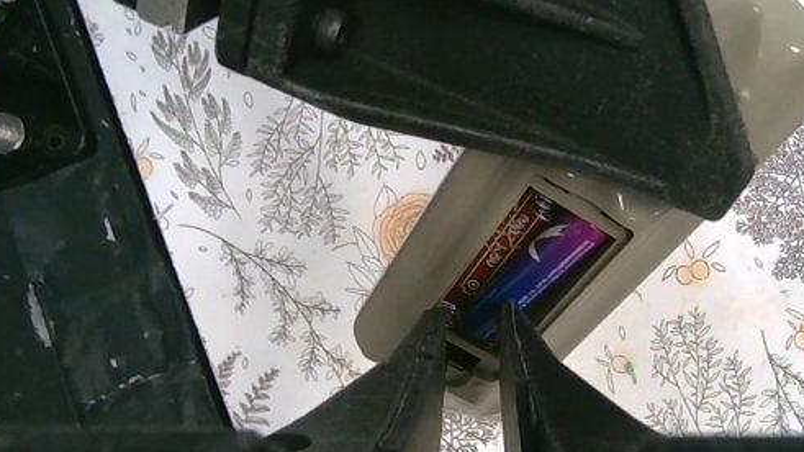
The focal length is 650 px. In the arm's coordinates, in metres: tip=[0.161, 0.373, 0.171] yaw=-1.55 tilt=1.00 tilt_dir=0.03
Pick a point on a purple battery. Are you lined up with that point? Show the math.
Purple battery: at (564, 246)
Spot straight below the gripper: (472, 324)
Offset right in the picture: about 0.019 m
Offset up in the picture: about 0.016 m
Picture right, in the arm's axes = (cos(yaw), sin(yaw)) = (cos(-1.55), sin(-1.55)) = (0.021, -1.000)
Picture up, in the arm's axes = (-sin(yaw), cos(yaw)) = (1.000, 0.021)
Move = offset right * picture right + offset up * picture up = 0.019 * (0.021, -1.000) + 0.016 * (1.000, 0.021) = (0.016, -0.019) m
Goal = tip + move = (0.161, 0.373) + (0.016, -0.019) = (0.177, 0.354) m
Length of the move = sqrt(0.016^2 + (-0.019)^2) = 0.025 m
Lined up (within 0.02 m)? 0.025 >= 0.02, so no
